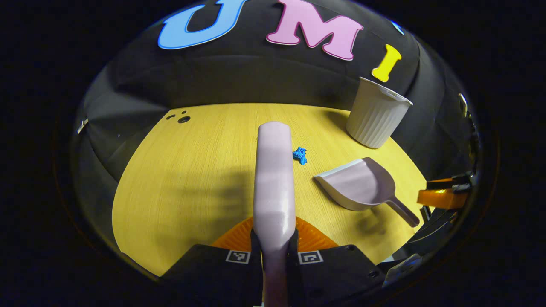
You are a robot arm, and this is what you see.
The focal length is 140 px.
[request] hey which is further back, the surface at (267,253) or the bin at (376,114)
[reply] the bin at (376,114)
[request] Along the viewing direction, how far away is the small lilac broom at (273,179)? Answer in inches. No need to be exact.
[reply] 5 in
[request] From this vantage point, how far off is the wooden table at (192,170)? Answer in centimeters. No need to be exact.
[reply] 28 cm
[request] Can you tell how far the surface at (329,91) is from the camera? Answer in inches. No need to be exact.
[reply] 20 in
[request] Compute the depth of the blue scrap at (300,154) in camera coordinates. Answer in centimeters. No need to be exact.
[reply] 33 cm
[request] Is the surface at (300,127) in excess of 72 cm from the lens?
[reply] no
